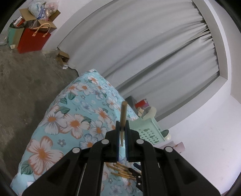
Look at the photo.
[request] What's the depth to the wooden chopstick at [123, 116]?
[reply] The camera depth at the wooden chopstick at [123, 116] is 10.3 cm.
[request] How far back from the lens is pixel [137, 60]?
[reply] Pixel [137, 60] sits 101.4 cm from the camera.
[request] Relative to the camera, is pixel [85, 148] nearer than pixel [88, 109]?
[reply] Yes.
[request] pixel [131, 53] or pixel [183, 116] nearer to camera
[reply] Between pixel [131, 53] and pixel [183, 116], the one more in the foreground is pixel [131, 53].
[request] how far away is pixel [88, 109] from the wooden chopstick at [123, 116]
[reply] As the crow flies, the wooden chopstick at [123, 116] to pixel [88, 109] is 18.4 cm.
